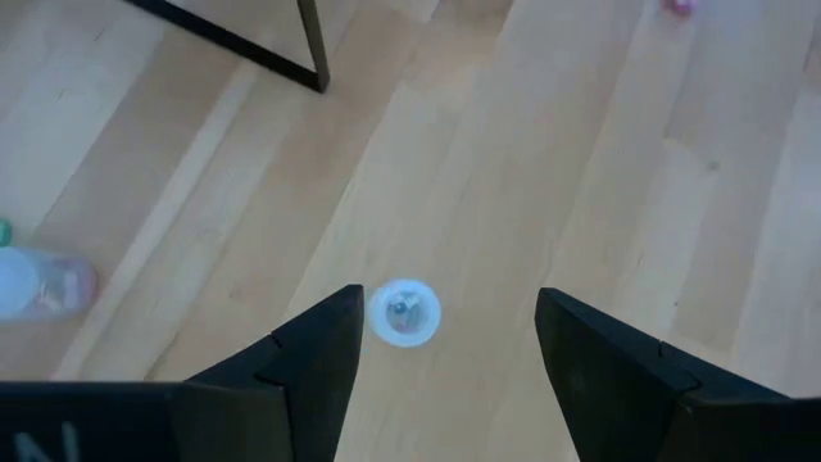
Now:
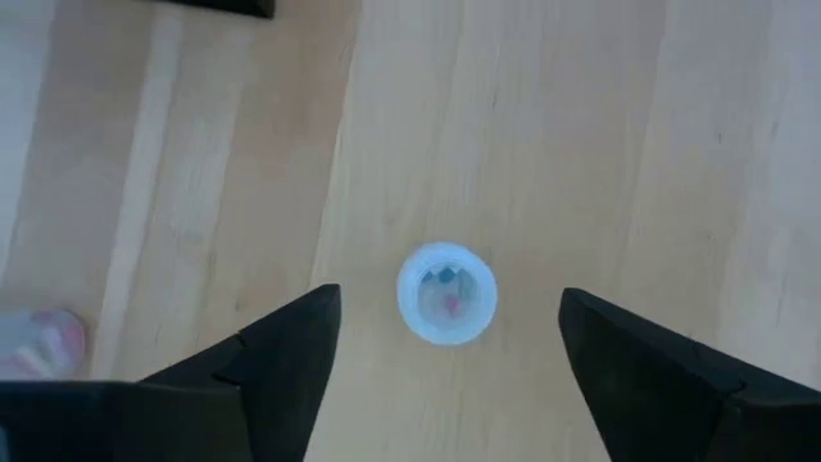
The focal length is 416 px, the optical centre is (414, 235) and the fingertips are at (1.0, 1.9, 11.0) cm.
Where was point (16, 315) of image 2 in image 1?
[45, 257]
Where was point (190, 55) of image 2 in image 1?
[255, 100]
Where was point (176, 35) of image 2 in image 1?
[249, 83]
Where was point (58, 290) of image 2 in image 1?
[87, 245]
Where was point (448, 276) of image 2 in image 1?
[413, 299]
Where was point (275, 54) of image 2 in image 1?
[318, 118]
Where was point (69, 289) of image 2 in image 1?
[97, 246]
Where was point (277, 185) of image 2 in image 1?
[292, 210]
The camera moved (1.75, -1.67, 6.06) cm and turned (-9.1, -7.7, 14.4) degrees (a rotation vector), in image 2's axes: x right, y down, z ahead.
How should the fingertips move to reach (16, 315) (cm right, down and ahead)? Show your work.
Match in image 1: (45, 257)
Lens distortion: small
Corrected for the turn = (45, 257) rotated by (9.1, 7.7, -14.4) degrees = (145, 267)
Disparity in x = 145 - 16 = 129 px
Pixels from centre = 145 - 414 = -269 px
Depth = (focal length * move right - pixels from centre * move ahead) / disparity = (416 * 1.75 - (-269) * 6.06) / 129 = (728 - (-1630.14)) / 129 = 2358.14 / 129 = 18.3 cm
Right of the camera ≈ -17.7 cm
Down from the camera ≈ 3.6 cm
From the fingertips = (right, down, depth) - fingertips = (-17.7, 3.6, 18.3) - (1.0, 1.9, 11.0) = (-18.7, 1.7, 7.3) cm
Between the fingers? no
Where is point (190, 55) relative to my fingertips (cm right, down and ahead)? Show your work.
Match in image 1: (255, 100)
Lens distortion: small
Corrected for the turn = (255, 100) rotated by (9.1, 7.7, -14.4) degrees = (272, 70)
Disparity in x = 272 - 190 = 82 px
Pixels from centre = 272 - 414 = -142 px
Depth = (focal length * move right - pixels from centre * move ahead) / disparity = (416 * 1.75 - (-142) * 6.06) / 82 = (728 - (-860.52)) / 82 = 1588.52 / 82 = 19.4 cm
Right of the camera ≈ -10.6 cm
Down from the camera ≈ -8.5 cm
From the fingertips = (right, down, depth) - fingertips = (-10.6, -8.5, 19.4) - (1.0, 1.9, 11.0) = (-11.6, -10.4, 8.4) cm
Between the fingers? no
